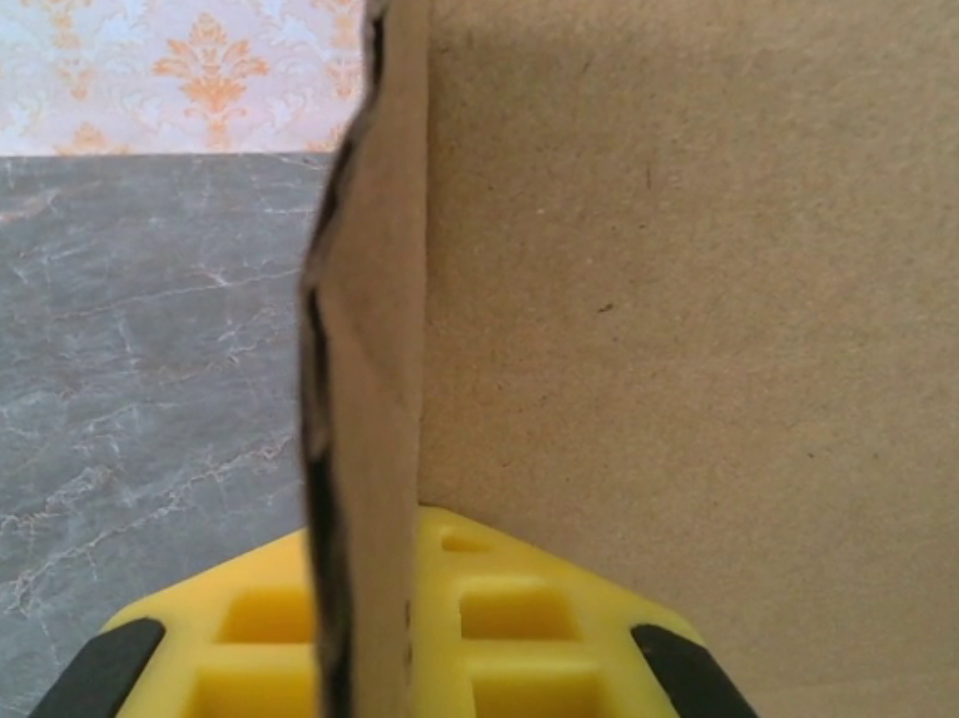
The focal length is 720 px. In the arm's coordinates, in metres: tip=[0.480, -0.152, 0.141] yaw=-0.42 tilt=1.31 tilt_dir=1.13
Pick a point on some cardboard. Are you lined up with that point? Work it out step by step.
Cardboard: pixel (677, 79)
Spot straight below the gripper: below the image
Gap right in the image ≈ 0.030 m
Gap up in the image ≈ 0.032 m
Image right, in the arm's axes = (cos(yaw), sin(yaw)) = (cos(-0.42), sin(-0.42)) = (0.913, -0.408)
Image up, in the arm's axes = (-sin(yaw), cos(yaw)) = (0.408, 0.913)
Move = gap right × image right + gap up × image up = 0.030 × (0.913, -0.408) + 0.032 × (0.408, 0.913) = (0.040, 0.017) m
Goal = tip + move = (0.480, -0.152) + (0.040, 0.017) = (0.520, -0.135) m
Distance to move = √(0.040² + 0.017²) = 0.043 m
Lined up (within 0.02 m)? 0.043 ≥ 0.02, so no
